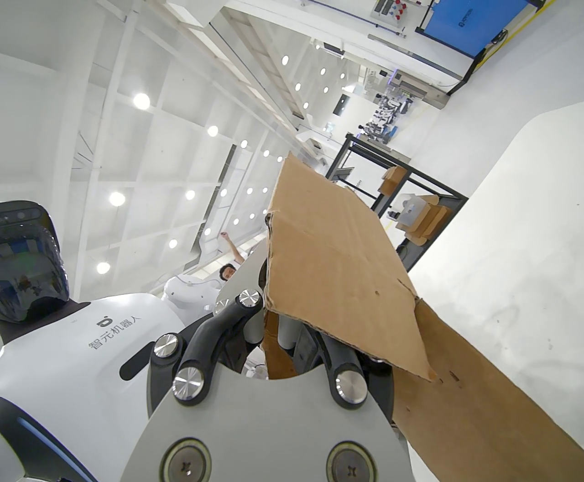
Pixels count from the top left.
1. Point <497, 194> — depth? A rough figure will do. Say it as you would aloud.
Forty centimetres.
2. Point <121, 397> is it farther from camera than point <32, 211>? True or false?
False.
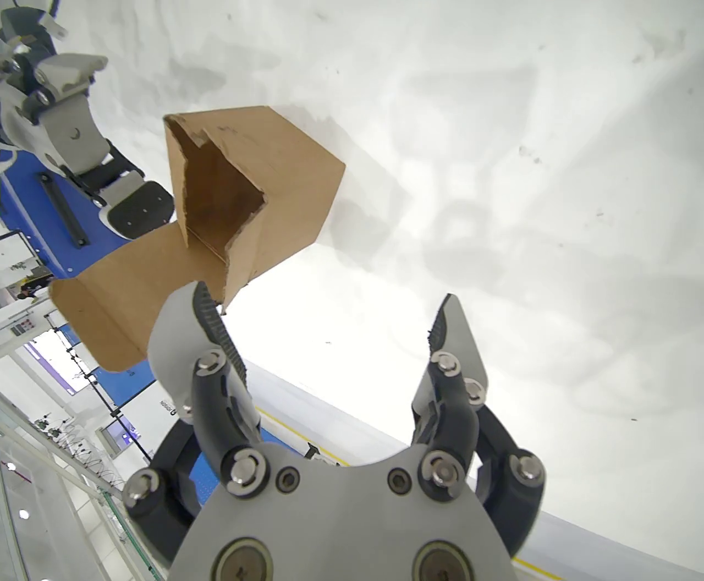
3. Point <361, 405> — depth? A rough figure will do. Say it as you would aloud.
Thirty-seven centimetres.
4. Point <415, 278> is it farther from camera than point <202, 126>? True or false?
True.
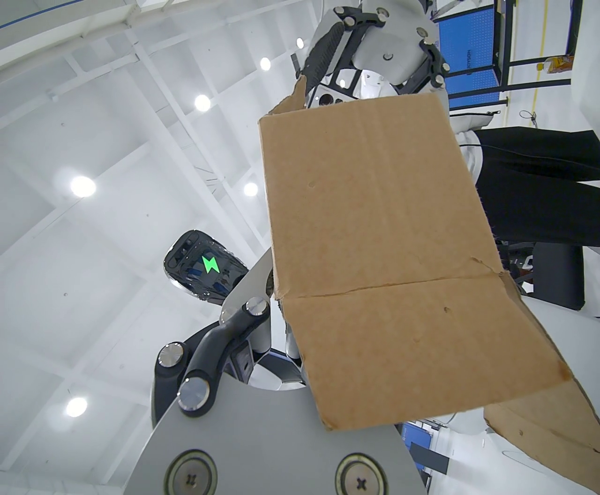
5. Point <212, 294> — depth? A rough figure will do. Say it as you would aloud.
Fifty-nine centimetres.
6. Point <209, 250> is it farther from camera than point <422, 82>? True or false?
True.
